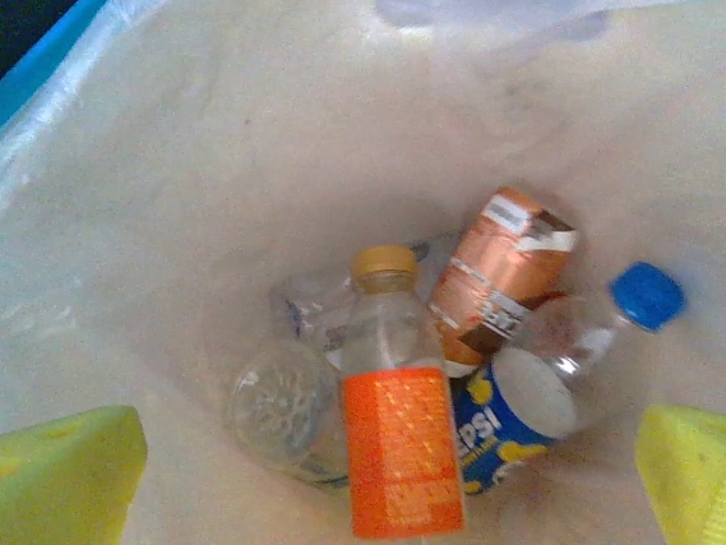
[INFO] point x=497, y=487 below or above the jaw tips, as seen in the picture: below
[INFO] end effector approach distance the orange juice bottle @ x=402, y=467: 3.7 in
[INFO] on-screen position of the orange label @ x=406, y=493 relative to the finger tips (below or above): below
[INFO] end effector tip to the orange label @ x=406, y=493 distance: 6.2 in
